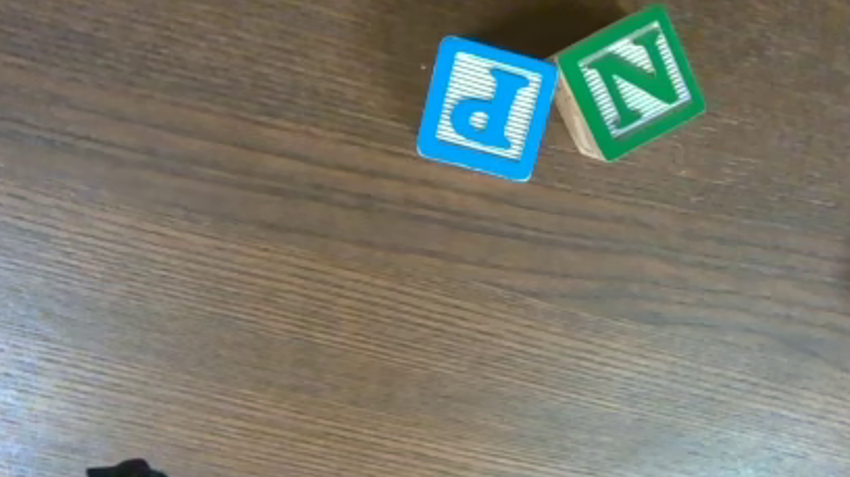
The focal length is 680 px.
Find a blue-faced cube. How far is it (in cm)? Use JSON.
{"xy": [492, 86], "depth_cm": 16.7}
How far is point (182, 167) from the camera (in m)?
0.193
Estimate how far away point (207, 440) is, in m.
0.212
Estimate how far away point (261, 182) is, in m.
0.196
